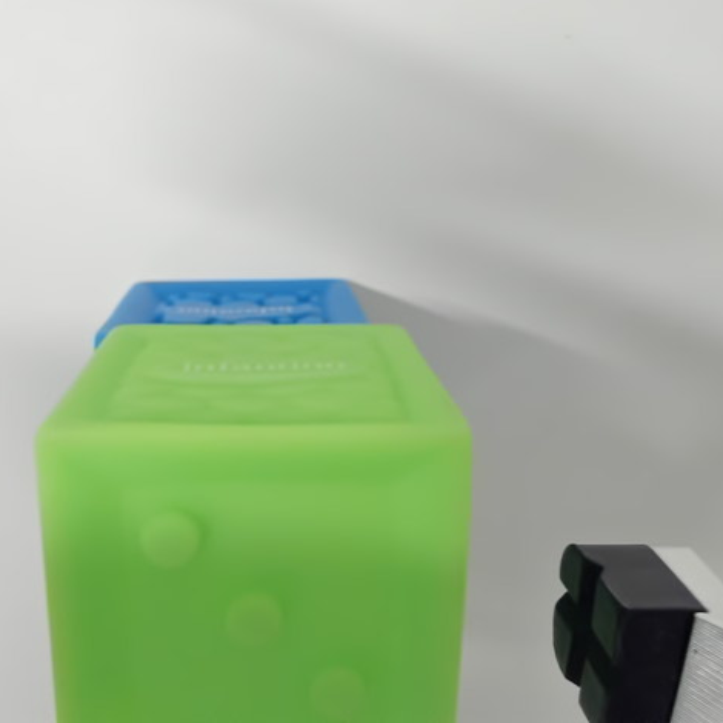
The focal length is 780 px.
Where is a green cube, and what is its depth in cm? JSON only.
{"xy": [256, 488], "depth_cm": 9.4}
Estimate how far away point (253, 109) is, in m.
0.18
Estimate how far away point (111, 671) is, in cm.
10.0
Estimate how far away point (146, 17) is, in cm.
17.5
